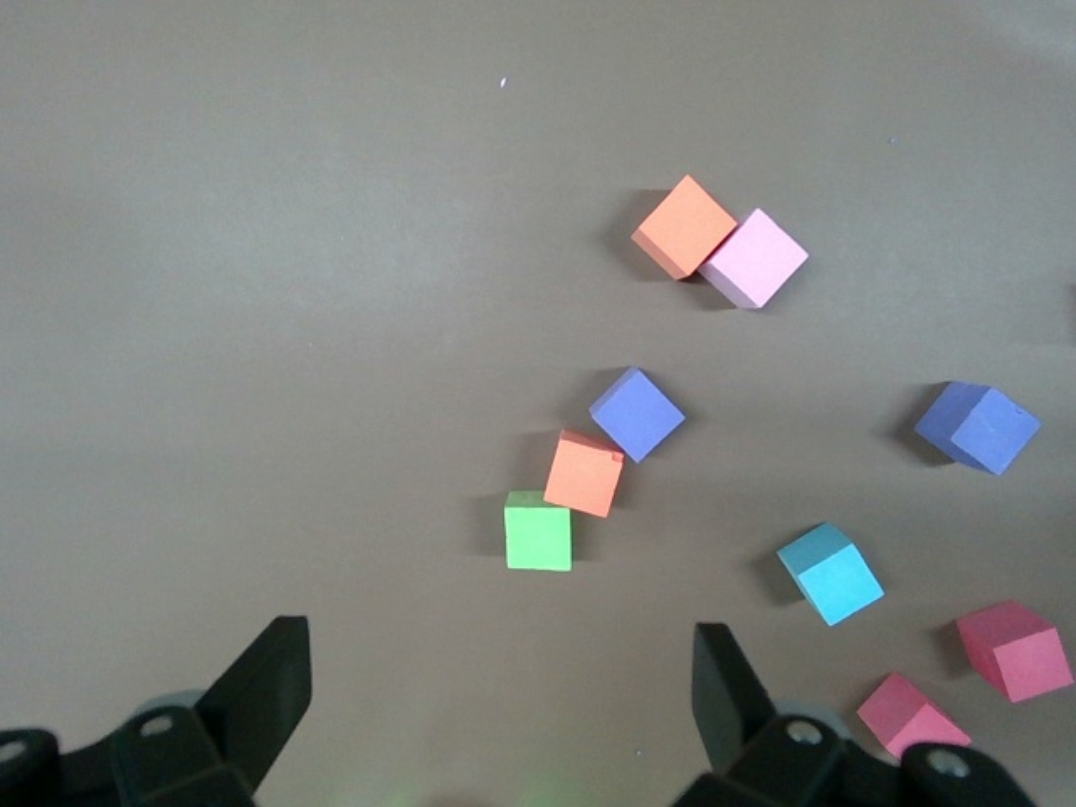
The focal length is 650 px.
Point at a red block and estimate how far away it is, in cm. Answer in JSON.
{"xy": [1014, 648], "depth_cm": 60.3}
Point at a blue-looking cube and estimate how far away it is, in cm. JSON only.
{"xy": [977, 427], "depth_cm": 57.5}
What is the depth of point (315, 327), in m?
0.632
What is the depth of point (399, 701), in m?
0.689
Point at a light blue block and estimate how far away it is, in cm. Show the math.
Pixel: (636, 416)
Edges: (611, 388), (661, 441)
Size in pixels = sqrt((661 - 611)^2 + (441 - 388)^2) = 73 px
Real size ≈ 6.4 cm
Distance = focal length * real size / size in pixels = 650 * 6.4 / 73 = 57.0 cm
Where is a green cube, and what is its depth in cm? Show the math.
Pixel: (535, 525)
Edges: (538, 491), (538, 569)
Size in pixels = 569 - 491 = 78 px
Real size ≈ 7.3 cm
Distance = focal length * real size / size in pixels = 650 * 7.3 / 78 = 60.8 cm
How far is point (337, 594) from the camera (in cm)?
67.3
